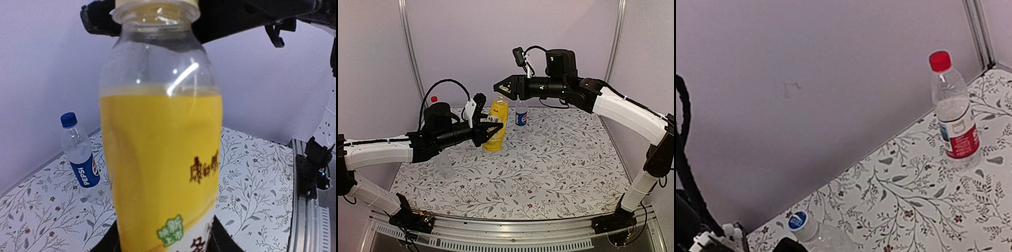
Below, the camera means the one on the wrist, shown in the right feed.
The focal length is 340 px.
Guess how far the red-capped bottle at (x=954, y=115) is from the lens.
[A] 52 centimetres [B] 7 centimetres [C] 14 centimetres [D] 27 centimetres
[A] 52 centimetres
Is pixel (x=924, y=200) farther from the camera than pixel (x=780, y=247)?
[A] Yes [B] No
[A] Yes
Compute the depth of pixel (x=920, y=72) in camera coordinates.
[A] 48 centimetres [B] 30 centimetres [C] 126 centimetres [D] 78 centimetres
[D] 78 centimetres
